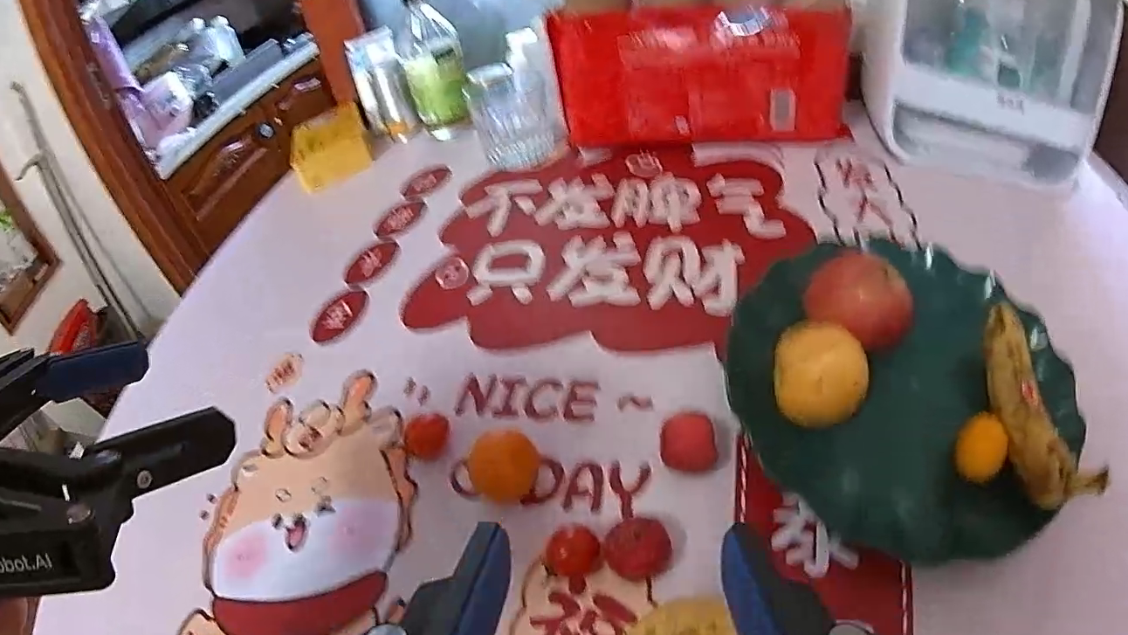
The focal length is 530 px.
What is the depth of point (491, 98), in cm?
53.3
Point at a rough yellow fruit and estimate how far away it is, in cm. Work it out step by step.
Pixel: (819, 360)
Endpoints: (821, 323), (821, 427)
Size in the image = 427 - 323 = 104 px
Physical size ≈ 5.4 cm
Depth = focal length × physical size / size in the image = 530 × 5.4 / 104 = 27.5 cm
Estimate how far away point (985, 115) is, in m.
0.355
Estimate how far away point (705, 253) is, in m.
0.388
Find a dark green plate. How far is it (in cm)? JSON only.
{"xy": [882, 482], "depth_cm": 25.7}
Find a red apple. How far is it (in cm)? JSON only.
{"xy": [857, 293], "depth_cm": 27.3}
